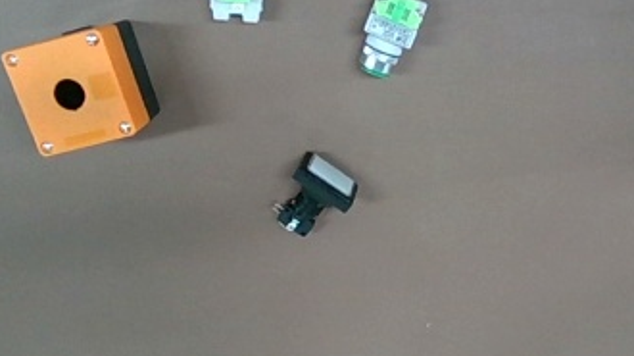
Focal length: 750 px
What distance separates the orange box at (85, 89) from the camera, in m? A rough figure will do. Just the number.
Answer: 0.51
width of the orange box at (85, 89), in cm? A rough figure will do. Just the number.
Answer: 9
